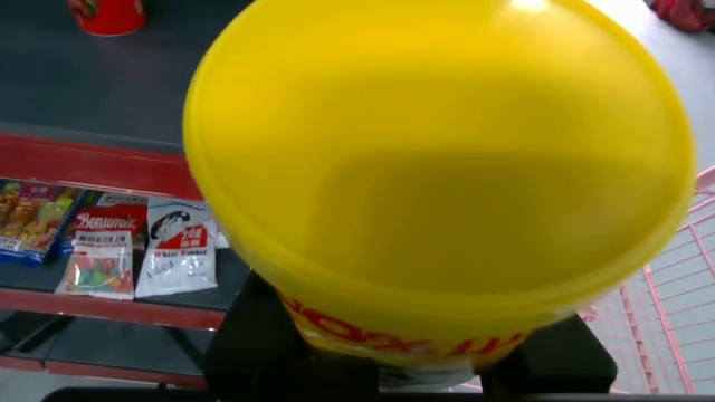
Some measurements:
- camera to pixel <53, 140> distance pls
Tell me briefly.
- The camera is 294mm from pixel <53, 140>.
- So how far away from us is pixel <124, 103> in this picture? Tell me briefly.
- About 323mm.
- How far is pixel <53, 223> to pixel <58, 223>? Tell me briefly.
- About 9mm, straight-line.
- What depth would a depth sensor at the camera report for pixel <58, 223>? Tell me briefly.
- 666mm, roughly.
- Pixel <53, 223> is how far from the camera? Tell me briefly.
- Roughly 665mm from the viewpoint.
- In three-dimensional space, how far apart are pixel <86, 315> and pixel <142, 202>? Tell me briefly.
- Around 222mm.
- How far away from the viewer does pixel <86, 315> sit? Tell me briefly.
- 657mm from the camera.
